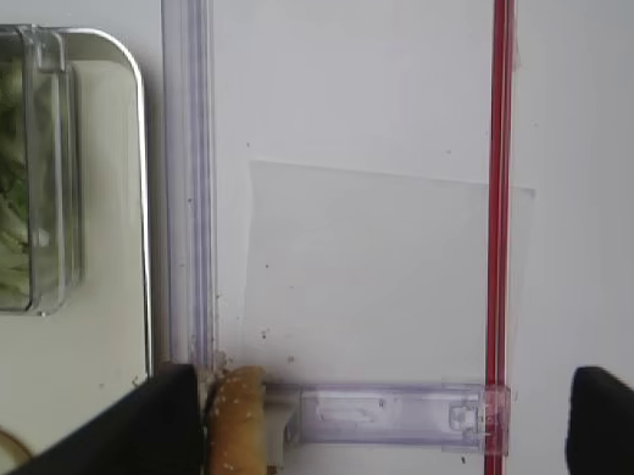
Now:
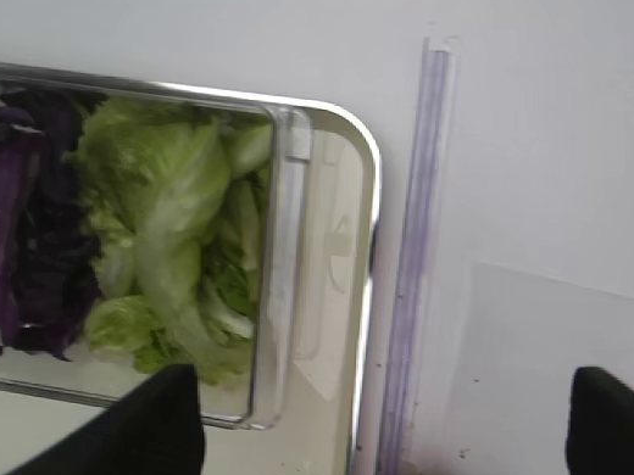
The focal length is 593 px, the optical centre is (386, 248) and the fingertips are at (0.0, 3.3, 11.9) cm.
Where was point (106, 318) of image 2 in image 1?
out of view
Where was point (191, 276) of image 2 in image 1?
out of view
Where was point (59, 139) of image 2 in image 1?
out of view
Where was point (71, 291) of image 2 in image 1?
out of view
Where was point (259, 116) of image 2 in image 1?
[9, 38]
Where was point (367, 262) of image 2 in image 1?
[144, 171]
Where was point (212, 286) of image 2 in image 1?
[4, 201]
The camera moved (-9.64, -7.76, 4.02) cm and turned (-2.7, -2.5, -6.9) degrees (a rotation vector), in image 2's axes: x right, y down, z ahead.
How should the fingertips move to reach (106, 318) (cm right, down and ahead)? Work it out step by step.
Same point in image 1: out of view, so can't triangulate
Estimated depth ~ 27.5 cm
Right of the camera ~ -12.8 cm
Down from the camera ~ 3.2 cm
From the fingertips = (right, down, depth) - fingertips = (-12.8, 3.2, 27.5) - (0.0, 3.3, 11.9) = (-12.8, -0.1, 15.6) cm
Is that point where the fingertips would close? no
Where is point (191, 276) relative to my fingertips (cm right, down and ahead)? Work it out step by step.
Same point in image 1: out of view, so can't triangulate
Estimated depth ~ 25.2 cm
Right of the camera = (x - centre x) * depth / focal length = (191 - 386) * 25.2 / 593 = -8.3 cm
Down from the camera = (y - centre y) * depth / focal length = (276 - 248) * 25.2 / 593 = 1.2 cm
From the fingertips = (right, down, depth) - fingertips = (-8.3, 1.2, 25.2) - (0.0, 3.3, 11.9) = (-8.3, -2.1, 13.3) cm
Is that point where the fingertips would close? no
